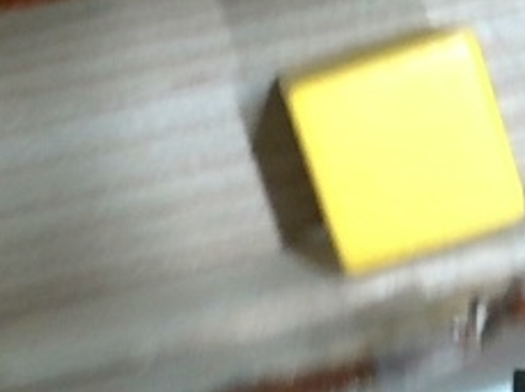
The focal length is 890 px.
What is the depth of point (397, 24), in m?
0.27
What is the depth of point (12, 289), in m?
0.26
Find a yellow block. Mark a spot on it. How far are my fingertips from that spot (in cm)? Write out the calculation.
Where the fingertips would meet: pixel (259, 390), depth ≈ 16.4 cm
Yellow block: pixel (400, 131), depth ≈ 22.0 cm
Forward = object depth − fingertip depth = 22.0 − 16.4 = 5.6 cm
Right of the fingertips ≈ 3.1 cm
Down from the fingertips ≈ -4.4 cm
Total distance = √(forward² + right² + down²) = √(5.6² + 3.1² + (-4.4)²) = 7.8 cm
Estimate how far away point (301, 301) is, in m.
0.23
